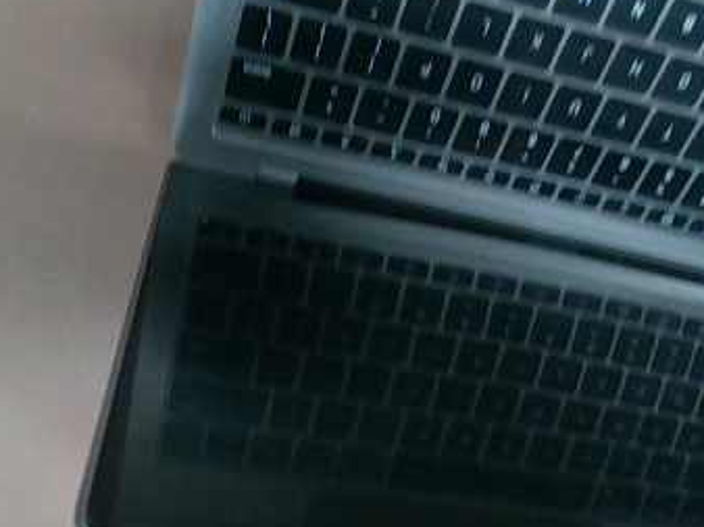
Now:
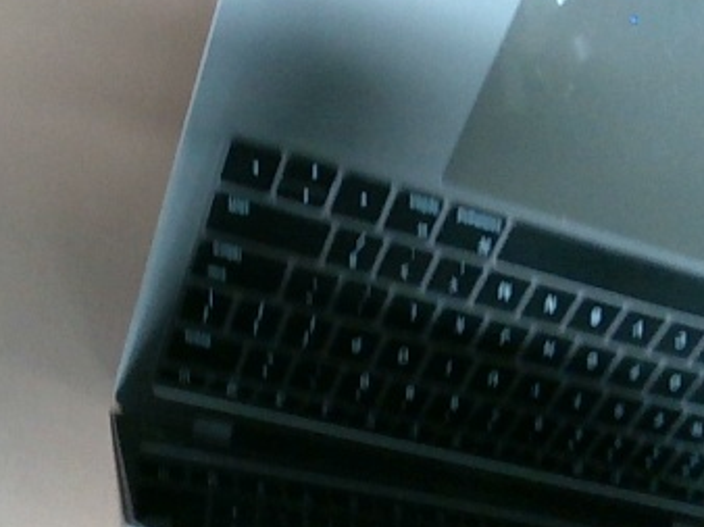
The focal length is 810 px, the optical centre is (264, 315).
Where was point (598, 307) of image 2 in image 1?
[693, 12]
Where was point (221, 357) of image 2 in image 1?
[283, 91]
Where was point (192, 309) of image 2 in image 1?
[250, 34]
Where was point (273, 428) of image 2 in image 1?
[340, 175]
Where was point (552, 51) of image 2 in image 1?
out of view
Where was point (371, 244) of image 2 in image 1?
out of view
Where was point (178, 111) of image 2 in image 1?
out of view
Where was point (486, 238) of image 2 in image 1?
out of view
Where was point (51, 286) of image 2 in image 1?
[103, 15]
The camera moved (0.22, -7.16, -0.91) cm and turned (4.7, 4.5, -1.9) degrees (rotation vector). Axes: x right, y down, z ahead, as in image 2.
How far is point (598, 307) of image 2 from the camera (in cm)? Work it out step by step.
Same point in image 1: (693, 12)
Lens distortion: small
Corrected for the turn = (693, 12) rotated by (-4.7, -4.5, 1.9) degrees = (613, 108)
Disparity in y = 108 - 307 = -199 px
Pixels from centre = 108 - 315 = -207 px
Depth = (focal length * move down - pixels from centre * move ahead) / disparity = (810 * (-7.16) - (-207) * (-0.91)) / (-199) = (-5799.6 - 188.37) / (-199) = -5987.97 / (-199) = 30.1 cm
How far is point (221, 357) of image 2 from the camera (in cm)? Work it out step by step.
Same point in image 1: (283, 91)
Lens distortion: small
Corrected for the turn = (283, 91) rotated by (-4.7, -4.5, 1.9) degrees = (226, 161)
Disparity in y = 161 - 357 = -196 px
Pixels from centre = 161 - 315 = -154 px
Depth = (focal length * move down - pixels from centre * move ahead) / disparity = (810 * (-7.16) - (-154) * (-0.91)) / (-196) = (-5799.6 - 140.14) / (-196) = -5939.74 / (-196) = 30.3 cm
